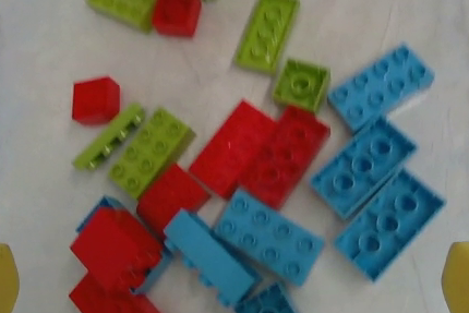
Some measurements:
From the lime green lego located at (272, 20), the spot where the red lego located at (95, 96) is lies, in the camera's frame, 13.7 centimeters left, 5.9 centimeters down and 0.3 centimeters forward.
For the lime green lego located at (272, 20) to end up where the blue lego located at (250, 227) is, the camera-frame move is 2.0 centimeters left, 14.3 centimeters down and 5.8 centimeters back.
